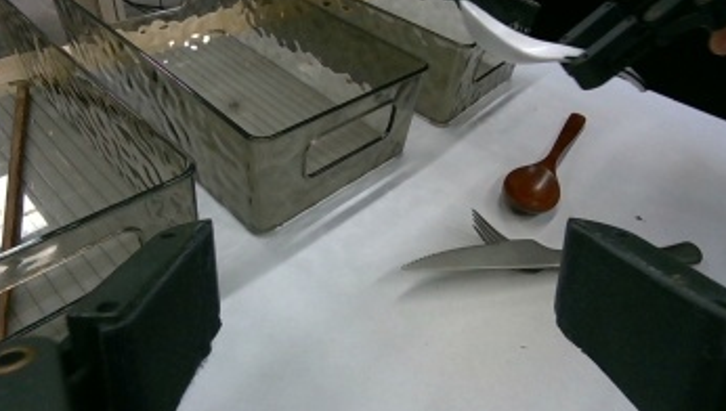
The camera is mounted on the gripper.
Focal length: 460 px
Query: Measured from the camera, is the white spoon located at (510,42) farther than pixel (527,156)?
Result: no
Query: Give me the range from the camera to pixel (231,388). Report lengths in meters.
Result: It's 0.22 m away.
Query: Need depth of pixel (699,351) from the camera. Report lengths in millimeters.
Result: Depth: 65 mm.
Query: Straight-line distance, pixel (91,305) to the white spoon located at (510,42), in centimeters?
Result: Just about 24 cm.
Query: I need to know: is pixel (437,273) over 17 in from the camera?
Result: no
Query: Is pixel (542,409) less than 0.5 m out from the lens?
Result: yes
